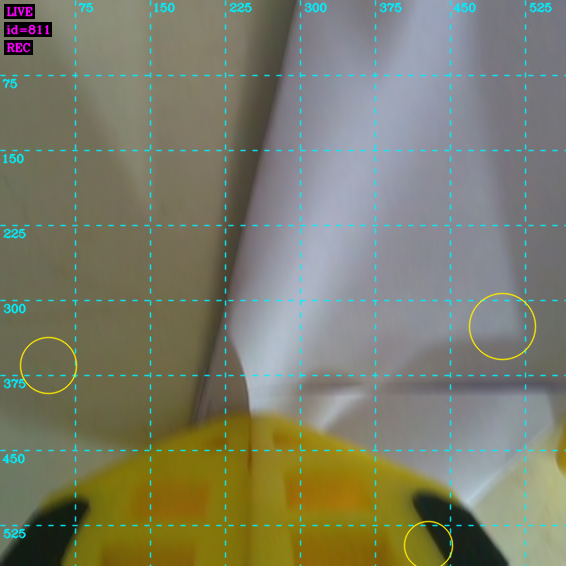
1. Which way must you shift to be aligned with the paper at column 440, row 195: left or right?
right
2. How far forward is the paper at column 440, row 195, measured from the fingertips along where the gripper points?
22 mm
